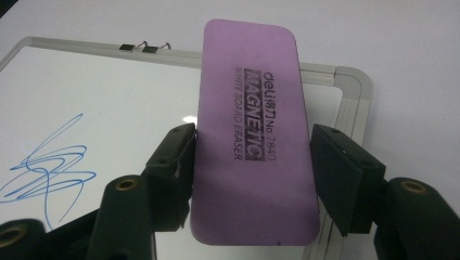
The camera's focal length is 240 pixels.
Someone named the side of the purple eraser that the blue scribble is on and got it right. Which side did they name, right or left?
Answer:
left
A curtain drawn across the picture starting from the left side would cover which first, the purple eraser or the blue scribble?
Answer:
the blue scribble
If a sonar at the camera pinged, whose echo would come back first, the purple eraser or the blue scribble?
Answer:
the purple eraser
